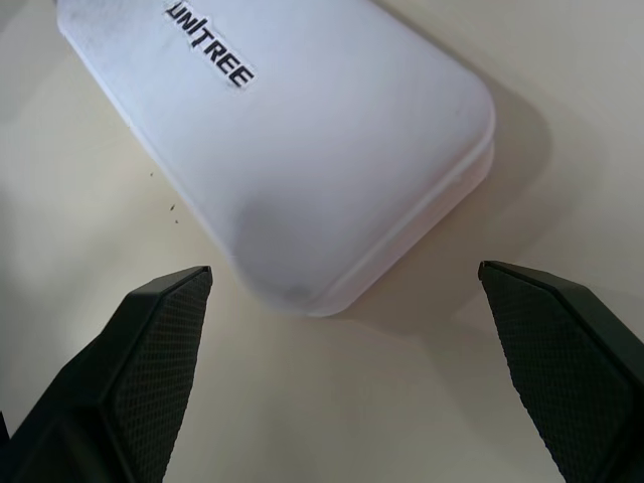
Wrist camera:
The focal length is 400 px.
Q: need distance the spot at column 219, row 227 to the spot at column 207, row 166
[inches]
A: 0.9 in or so.
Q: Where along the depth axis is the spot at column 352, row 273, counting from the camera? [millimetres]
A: 103 mm or so.
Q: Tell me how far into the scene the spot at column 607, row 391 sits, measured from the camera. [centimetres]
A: It's 5.9 cm away.
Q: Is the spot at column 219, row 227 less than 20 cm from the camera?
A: Yep.
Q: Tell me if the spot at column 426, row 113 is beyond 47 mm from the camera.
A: Yep.
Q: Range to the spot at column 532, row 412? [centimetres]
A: I'd say 7.7 cm.
